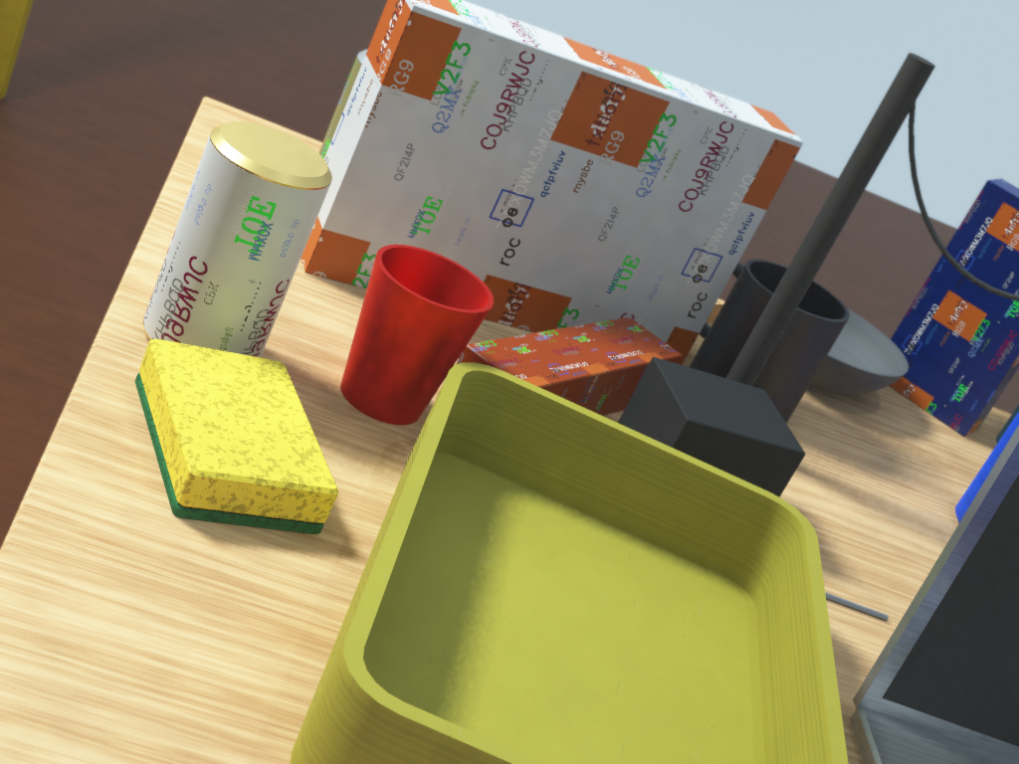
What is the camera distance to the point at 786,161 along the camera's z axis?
3.334 ft

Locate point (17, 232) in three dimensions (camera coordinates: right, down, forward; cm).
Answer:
(-85.9, -26.1, 264.9)

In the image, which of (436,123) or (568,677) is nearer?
(568,677)

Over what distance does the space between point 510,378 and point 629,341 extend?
18.9 cm

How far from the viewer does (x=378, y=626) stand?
26.65 inches

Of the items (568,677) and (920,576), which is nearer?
(568,677)

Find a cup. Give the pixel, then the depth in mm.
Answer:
(411, 331), 810 mm

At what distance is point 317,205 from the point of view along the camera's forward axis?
0.78 m

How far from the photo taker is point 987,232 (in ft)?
3.90

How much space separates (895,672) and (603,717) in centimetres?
17.2

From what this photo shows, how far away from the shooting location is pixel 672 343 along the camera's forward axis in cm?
107.4

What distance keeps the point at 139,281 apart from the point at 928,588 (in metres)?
0.46

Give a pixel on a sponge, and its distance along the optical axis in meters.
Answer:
(233, 439), 0.712 meters

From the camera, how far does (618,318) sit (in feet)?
3.44

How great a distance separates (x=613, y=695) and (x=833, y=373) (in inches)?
19.49

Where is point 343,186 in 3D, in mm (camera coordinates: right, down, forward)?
(-103, -121, 940)

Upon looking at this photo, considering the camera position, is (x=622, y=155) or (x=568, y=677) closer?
(x=568, y=677)

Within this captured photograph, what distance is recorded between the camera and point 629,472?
83.1 centimetres

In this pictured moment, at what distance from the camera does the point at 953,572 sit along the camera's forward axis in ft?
2.45
